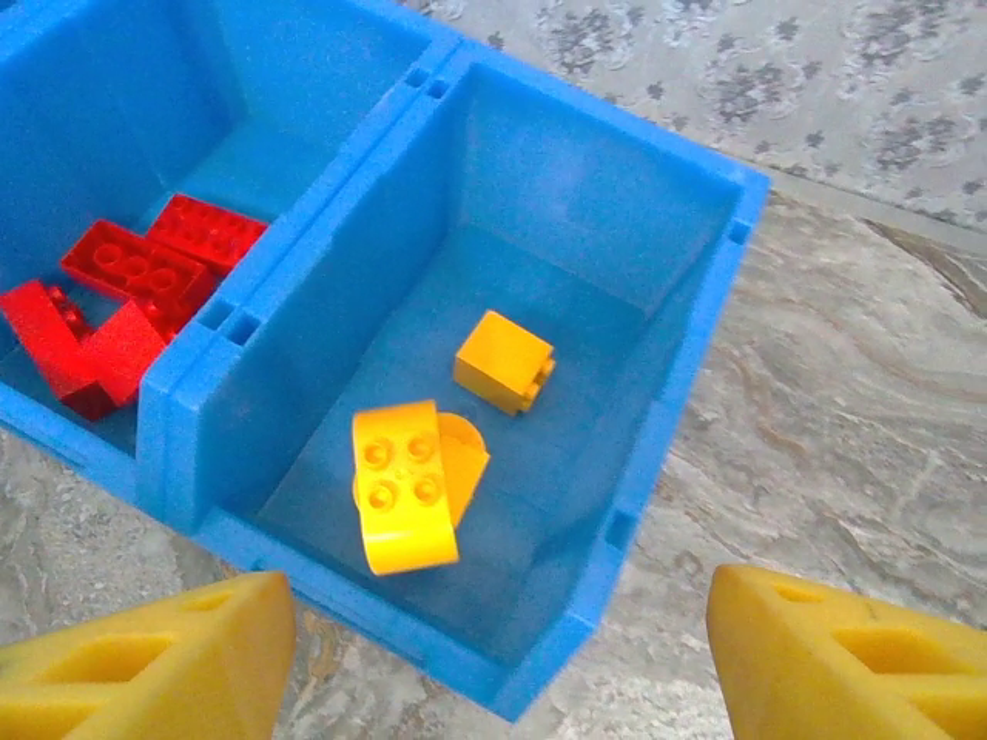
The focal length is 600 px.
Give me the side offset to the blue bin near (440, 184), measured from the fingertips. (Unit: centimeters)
left: 3 centimeters
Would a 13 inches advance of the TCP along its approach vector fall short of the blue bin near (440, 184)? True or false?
false
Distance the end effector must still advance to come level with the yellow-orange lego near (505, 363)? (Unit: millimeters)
199 millimeters
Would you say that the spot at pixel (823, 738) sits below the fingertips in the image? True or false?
true
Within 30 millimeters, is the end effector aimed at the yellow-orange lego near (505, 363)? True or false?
false
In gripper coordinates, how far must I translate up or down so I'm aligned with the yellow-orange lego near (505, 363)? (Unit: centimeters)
down: 5 centimeters
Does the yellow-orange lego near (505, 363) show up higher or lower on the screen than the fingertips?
higher
